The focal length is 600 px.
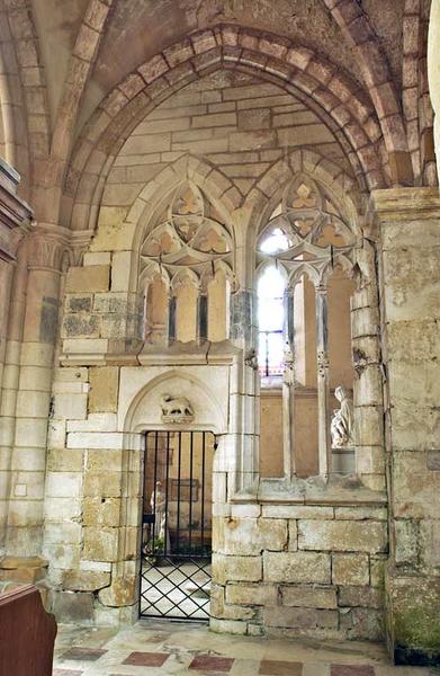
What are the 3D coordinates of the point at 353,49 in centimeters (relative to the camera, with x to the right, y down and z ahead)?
(112, -241, 501)

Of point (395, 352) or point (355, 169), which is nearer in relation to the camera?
point (395, 352)

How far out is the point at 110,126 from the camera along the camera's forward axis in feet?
19.4

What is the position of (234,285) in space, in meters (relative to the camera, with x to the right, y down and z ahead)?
(0.14, -0.50, 5.71)

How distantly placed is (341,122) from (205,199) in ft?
4.89

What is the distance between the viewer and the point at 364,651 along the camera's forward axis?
4.43 m

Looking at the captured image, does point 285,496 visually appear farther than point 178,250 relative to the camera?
No

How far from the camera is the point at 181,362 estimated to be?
5477mm

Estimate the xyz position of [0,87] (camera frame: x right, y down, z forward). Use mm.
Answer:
(-2019, -2303, 5527)

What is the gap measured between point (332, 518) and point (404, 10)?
161 inches

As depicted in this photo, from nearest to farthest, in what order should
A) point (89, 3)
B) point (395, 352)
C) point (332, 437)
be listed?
point (395, 352), point (89, 3), point (332, 437)

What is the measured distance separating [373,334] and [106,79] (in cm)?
349

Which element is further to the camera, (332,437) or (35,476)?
(332,437)

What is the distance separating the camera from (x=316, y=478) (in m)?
5.18

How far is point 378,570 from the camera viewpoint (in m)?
4.77

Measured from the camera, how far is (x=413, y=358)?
4.51 m

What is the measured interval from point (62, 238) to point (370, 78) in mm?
3098

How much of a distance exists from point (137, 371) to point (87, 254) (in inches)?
50.9

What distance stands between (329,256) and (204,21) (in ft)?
8.11

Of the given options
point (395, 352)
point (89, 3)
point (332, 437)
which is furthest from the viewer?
point (332, 437)

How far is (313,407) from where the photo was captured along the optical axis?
9438mm

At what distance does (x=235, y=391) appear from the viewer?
534 centimetres

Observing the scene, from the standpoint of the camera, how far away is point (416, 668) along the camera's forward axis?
4.06 metres
